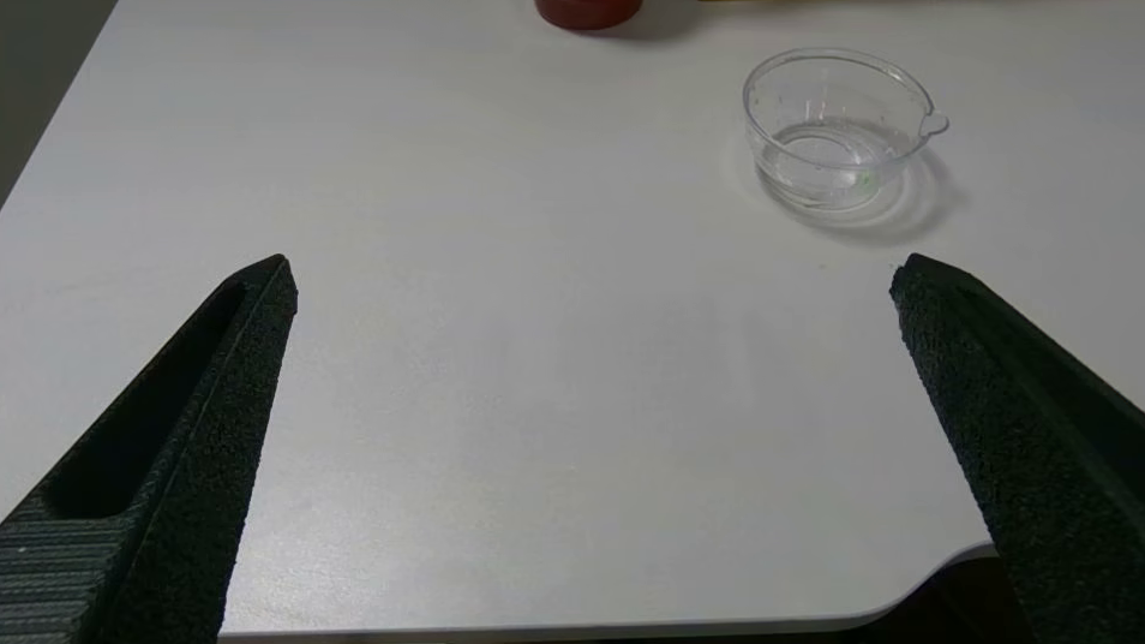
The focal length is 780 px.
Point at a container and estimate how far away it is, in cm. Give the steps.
Location: (844, 120)
Edge pixels: (761, 173), (899, 67)
Apparent size = √((899 - 761)² + (173 - 67)²) = 174 px
True size ≈ 9.1 cm
Distance = focal length · true size / apparent size = 780 · 9.1 / 174 = 40.8 cm
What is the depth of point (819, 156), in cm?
39.2
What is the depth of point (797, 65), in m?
0.389
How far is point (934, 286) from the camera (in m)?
0.112
